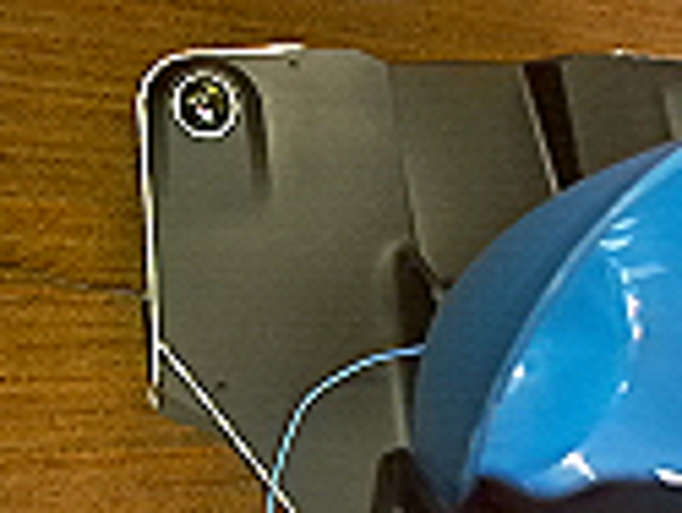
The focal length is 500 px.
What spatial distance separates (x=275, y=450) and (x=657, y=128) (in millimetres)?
527

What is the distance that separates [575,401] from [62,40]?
0.65m

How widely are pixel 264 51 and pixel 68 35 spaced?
28.2 cm

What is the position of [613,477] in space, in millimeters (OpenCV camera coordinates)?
(95, 77, 175)

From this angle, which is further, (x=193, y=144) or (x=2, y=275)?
(x=2, y=275)

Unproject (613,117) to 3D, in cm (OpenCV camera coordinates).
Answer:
(29.6, -15.2, 54.7)

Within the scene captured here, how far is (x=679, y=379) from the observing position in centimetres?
17.0

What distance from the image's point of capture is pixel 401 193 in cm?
46.0

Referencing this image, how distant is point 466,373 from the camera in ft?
0.37

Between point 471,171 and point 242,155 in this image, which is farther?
point 471,171

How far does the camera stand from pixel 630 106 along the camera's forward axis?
554mm

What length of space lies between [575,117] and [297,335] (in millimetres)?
378

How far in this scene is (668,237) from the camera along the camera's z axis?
15.6 centimetres

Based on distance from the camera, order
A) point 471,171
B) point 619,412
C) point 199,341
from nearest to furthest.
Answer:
point 619,412 < point 199,341 < point 471,171

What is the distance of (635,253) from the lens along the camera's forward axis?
16.3cm

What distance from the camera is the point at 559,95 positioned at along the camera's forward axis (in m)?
0.54

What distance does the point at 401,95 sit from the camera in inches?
21.04

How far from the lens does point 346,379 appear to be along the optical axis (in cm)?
41.7

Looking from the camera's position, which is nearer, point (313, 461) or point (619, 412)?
point (619, 412)

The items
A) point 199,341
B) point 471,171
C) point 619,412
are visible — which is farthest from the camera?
point 471,171

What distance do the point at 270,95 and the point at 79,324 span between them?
422 mm

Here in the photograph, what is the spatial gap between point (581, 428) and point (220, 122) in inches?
14.29

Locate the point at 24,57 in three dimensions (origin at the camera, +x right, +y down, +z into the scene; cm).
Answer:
(-38.9, -24.5, 59.7)
